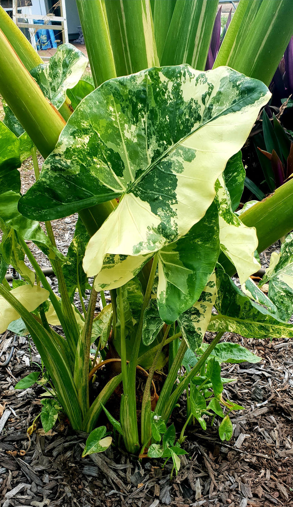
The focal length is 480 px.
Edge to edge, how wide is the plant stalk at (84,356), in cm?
Approximately 2.6cm.
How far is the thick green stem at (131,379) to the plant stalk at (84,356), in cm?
approx 10.6cm
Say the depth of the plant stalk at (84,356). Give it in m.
Depth: 0.929m.
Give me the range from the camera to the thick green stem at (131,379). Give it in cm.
Roughly 88.1cm from the viewpoint.
